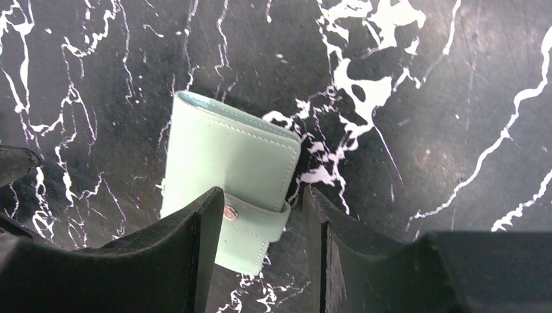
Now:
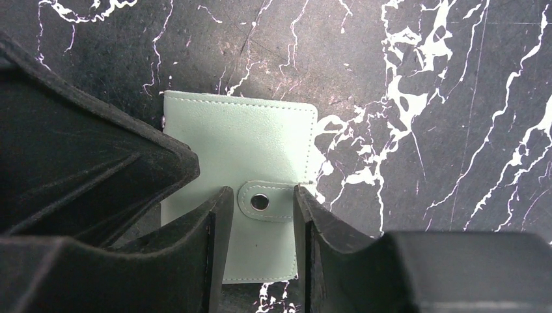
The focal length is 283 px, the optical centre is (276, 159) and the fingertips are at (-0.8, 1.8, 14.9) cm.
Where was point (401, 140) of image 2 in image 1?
[361, 137]
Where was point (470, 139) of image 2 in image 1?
[472, 135]
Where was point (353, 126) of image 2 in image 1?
[298, 122]
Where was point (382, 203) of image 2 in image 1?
[347, 206]
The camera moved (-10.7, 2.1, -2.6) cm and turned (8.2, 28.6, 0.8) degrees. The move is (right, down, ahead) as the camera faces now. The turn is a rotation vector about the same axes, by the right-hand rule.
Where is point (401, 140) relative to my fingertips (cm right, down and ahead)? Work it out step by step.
Match in image 1: (361, 137)
Lens distortion: small
Corrected for the turn = (361, 137) rotated by (-8.2, -28.6, -0.8) degrees = (216, 178)
Parallax in x = 216 - 401 = -185 px
Pixels from centre = 216 - 276 = -60 px
Depth = (focal length * move right - pixels from centre * move ahead) / parallax = (283 * (-10.7) - (-60) * (-2.6)) / (-185) = (-3028.1 - 156) / (-185) = -3184.1 / (-185) = 17.2 cm
Right of the camera = (x - centre x) * depth / focal length = (401 - 276) * 17.2 / 283 = 7.6 cm
Down from the camera = (y - centre y) * depth / focal length = (140 - 159) * 17.2 / 283 = -1.2 cm
Offset = (right, down, depth) - fingertips = (7.6, -1.2, 17.2) - (-0.8, 1.8, 14.9) = (8.4, -3.0, 2.3) cm
Would closing now pinch that exact spot? no
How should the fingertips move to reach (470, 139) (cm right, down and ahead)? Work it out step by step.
Match in image 1: (472, 135)
Lens distortion: small
Corrected for the turn = (472, 135) rotated by (-8.2, -28.6, -0.8) degrees = (306, 176)
Parallax in x = 306 - 470 = -164 px
Pixels from centre = 306 - 276 = 30 px
Depth = (focal length * move right - pixels from centre * move ahead) / parallax = (283 * (-10.7) - 30 * (-2.6)) / (-164) = (-3028.1 - (-78)) / (-164) = -2950.1 / (-164) = 18.0 cm
Right of the camera ~ 12.5 cm
Down from the camera ~ -1.3 cm
Offset = (right, down, depth) - fingertips = (12.5, -1.3, 18.0) - (-0.8, 1.8, 14.9) = (13.3, -3.1, 3.1) cm
Would closing now pinch that exact spot? no
